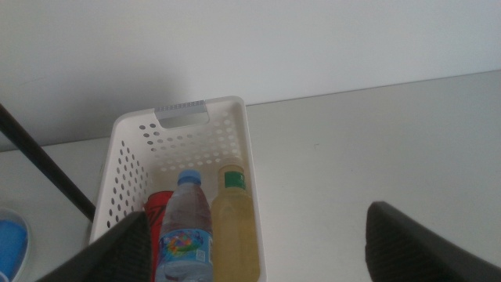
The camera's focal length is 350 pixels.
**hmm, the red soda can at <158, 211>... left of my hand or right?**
left

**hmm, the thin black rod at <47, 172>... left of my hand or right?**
left

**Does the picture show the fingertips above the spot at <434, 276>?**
yes

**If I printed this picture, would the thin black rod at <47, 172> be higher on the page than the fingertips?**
yes

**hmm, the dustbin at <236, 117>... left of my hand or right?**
left

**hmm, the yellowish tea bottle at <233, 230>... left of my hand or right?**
left

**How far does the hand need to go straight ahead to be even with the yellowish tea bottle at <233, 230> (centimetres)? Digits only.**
25.7

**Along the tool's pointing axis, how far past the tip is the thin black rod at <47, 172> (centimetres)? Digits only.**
30.2

